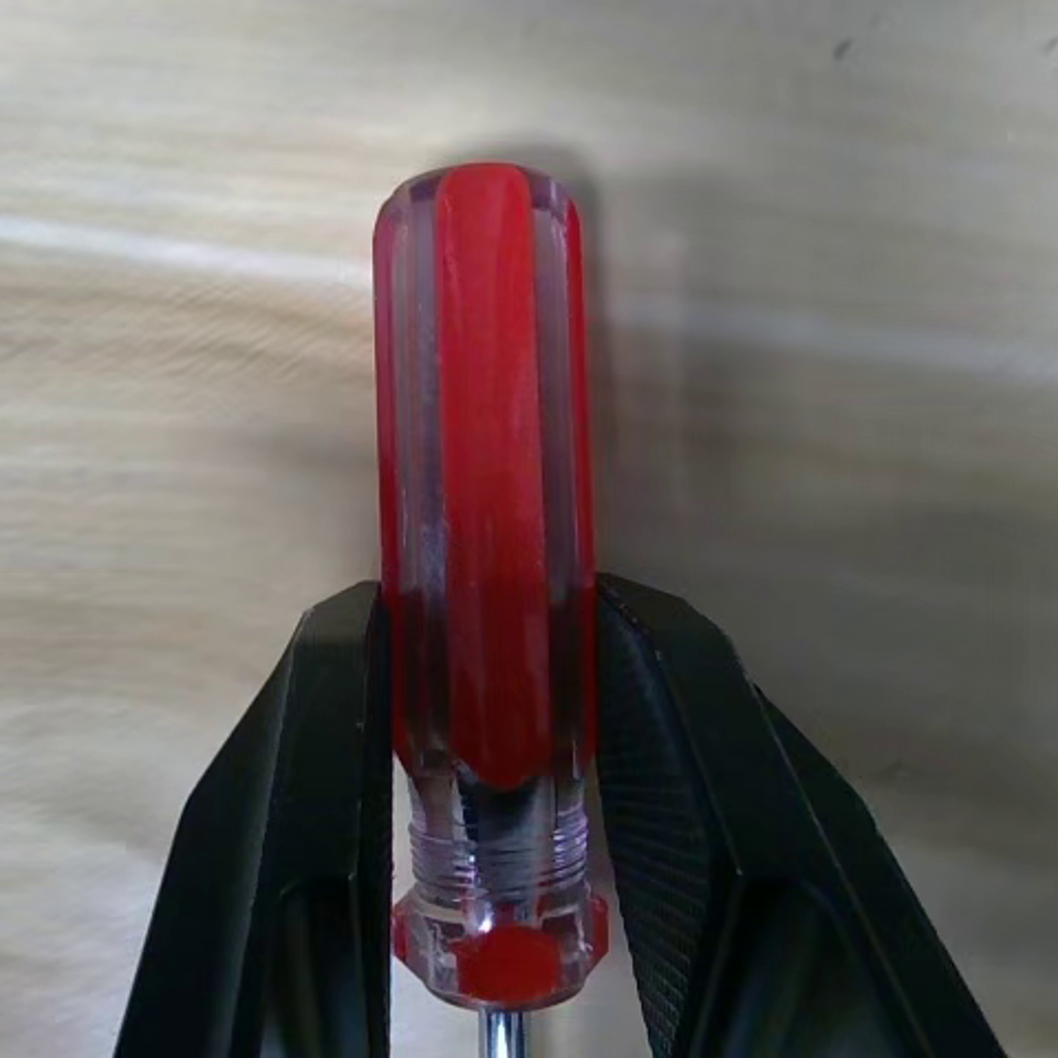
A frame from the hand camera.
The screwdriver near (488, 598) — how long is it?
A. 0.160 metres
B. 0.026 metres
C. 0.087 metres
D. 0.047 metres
C. 0.087 metres
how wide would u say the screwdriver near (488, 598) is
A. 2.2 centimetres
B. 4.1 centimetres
A. 2.2 centimetres
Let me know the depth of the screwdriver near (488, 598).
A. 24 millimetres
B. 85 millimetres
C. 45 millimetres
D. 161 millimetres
B. 85 millimetres
